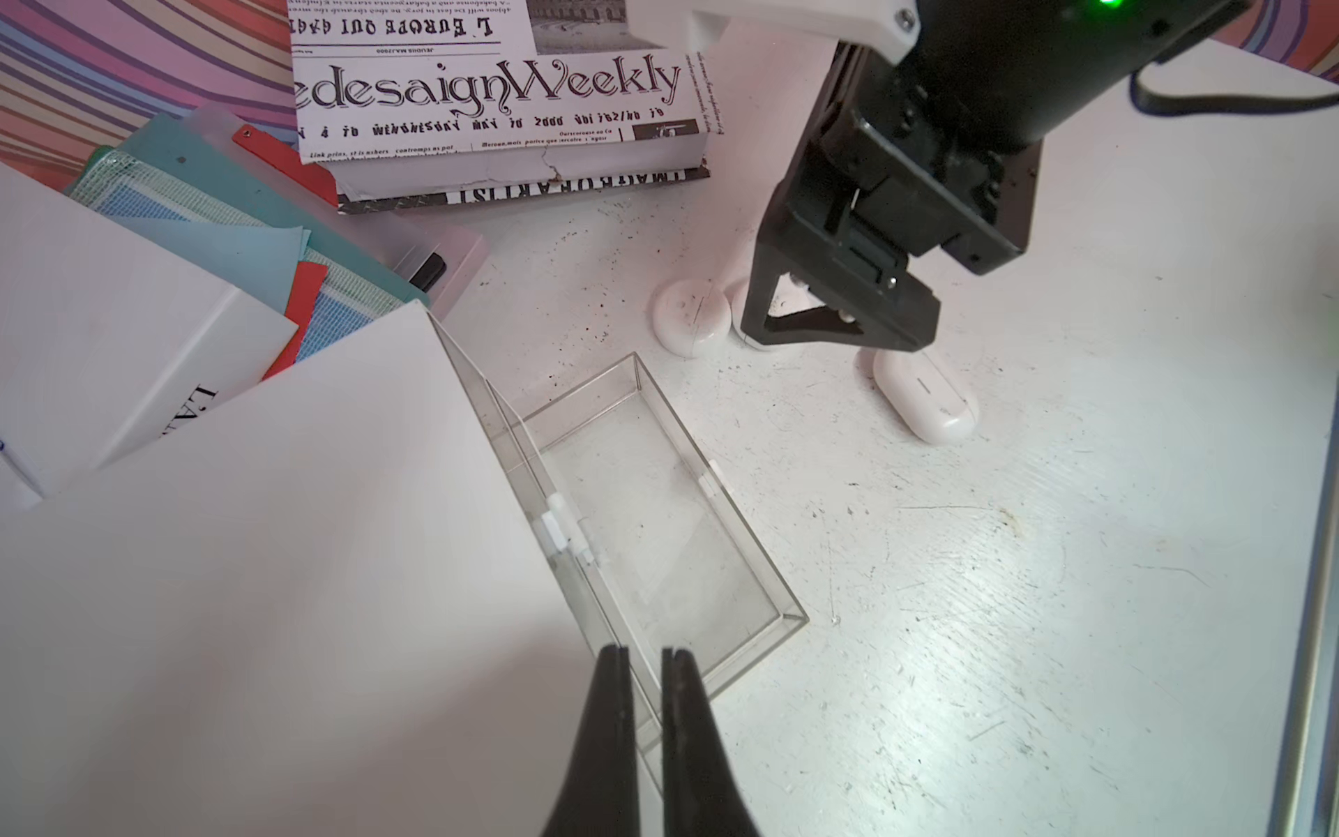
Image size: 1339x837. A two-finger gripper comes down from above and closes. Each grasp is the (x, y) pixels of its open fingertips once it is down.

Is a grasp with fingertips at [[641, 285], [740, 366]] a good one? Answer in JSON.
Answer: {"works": true}

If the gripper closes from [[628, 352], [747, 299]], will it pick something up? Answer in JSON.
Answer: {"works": false, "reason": "slips"}

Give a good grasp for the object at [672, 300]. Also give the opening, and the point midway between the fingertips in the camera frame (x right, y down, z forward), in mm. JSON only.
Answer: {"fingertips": [[658, 272], [726, 377]], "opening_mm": 85, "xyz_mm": [13, -54, 305]}

